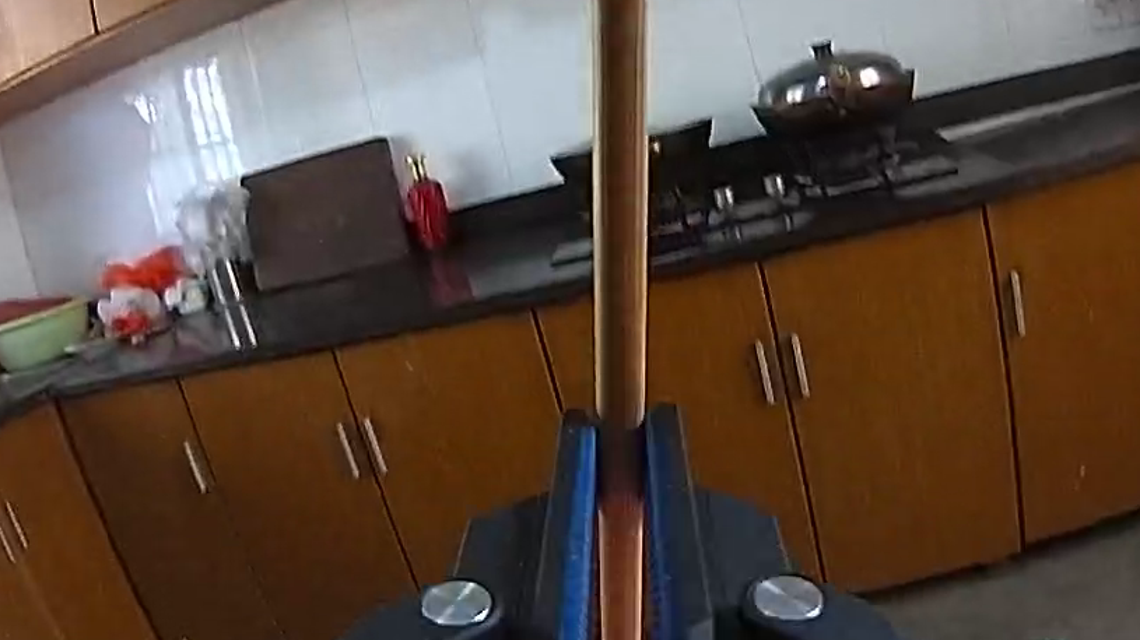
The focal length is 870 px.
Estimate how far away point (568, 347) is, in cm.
141.3
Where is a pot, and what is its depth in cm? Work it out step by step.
Location: (835, 87)
Opposite edges: (761, 95), (911, 71)
Span in the image = √((911 - 761)² + (95 - 71)²) = 152 px
True span ≈ 28.1 cm
Depth = focal length × true span / span in the image = 870 × 28.1 / 152 = 160.8 cm
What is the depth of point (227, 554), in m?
1.583
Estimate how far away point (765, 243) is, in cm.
134.8
